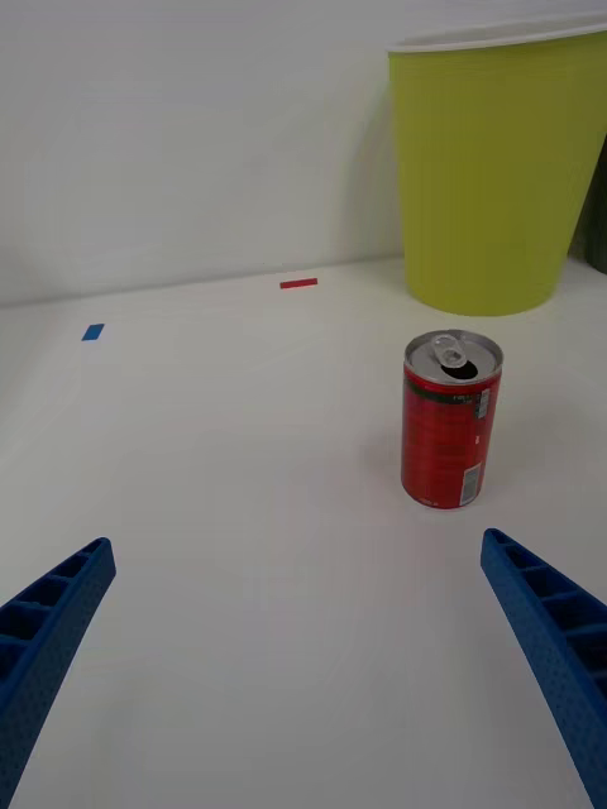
- the can at (450, 420) - width: 0.049 m.
- the can at (450, 420) overall length: 0.109 m.
- distance camera to the can at (450, 420): 0.266 m.
